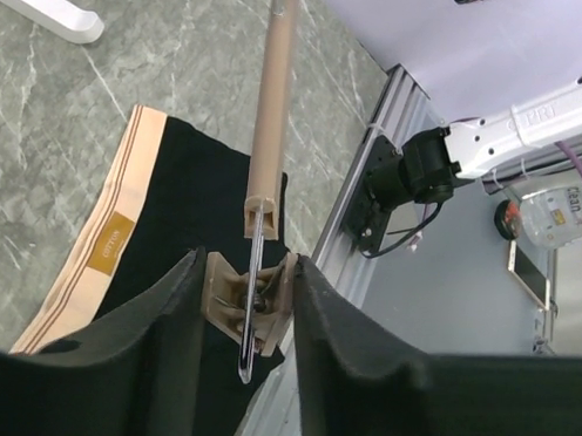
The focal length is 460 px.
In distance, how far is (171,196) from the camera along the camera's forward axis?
46.4 cm

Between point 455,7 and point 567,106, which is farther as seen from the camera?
point 455,7

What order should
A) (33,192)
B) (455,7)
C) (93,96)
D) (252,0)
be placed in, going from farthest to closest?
(455,7) → (252,0) → (93,96) → (33,192)

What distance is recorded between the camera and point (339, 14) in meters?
0.764

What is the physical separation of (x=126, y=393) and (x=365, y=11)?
2.718 feet

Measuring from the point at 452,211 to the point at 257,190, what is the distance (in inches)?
28.45

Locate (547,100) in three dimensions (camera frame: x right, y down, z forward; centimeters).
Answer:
(26.4, -12.2, 47.9)

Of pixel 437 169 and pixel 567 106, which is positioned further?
pixel 437 169

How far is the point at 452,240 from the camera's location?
785 millimetres

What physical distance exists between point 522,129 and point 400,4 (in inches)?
14.88

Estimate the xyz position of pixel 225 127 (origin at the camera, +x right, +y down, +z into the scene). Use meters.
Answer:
(-0.077, -0.108, 0.541)

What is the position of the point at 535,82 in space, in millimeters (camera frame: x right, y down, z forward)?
(414, -230, 786)

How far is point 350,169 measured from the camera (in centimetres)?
67.1

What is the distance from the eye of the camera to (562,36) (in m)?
0.717

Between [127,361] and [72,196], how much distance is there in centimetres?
38.1

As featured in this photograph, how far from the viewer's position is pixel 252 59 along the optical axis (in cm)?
60.2

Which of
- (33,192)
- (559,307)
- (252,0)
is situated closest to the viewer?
(33,192)

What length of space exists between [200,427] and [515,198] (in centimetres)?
81.8

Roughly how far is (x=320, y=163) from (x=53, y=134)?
0.341 metres

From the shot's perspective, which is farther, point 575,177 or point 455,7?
point 575,177

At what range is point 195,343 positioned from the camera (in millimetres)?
127

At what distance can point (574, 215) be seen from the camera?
0.909 m

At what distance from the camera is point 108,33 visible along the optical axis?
474 mm
